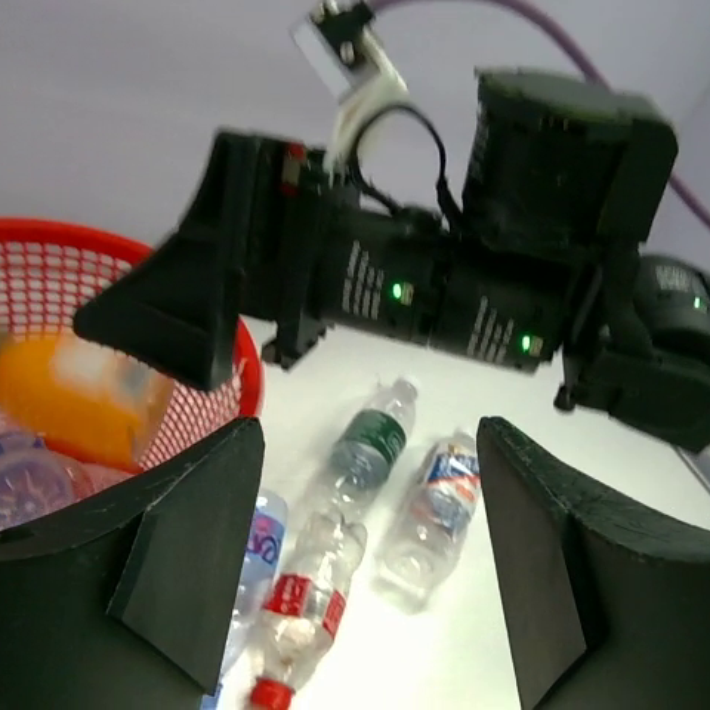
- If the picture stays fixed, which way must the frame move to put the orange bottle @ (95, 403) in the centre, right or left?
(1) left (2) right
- 1
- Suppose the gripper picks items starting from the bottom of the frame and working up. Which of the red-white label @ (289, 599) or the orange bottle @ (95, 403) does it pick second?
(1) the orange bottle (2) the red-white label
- 1
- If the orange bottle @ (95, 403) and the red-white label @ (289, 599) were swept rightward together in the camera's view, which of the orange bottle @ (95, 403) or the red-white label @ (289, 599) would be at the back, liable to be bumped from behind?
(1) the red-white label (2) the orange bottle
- 2
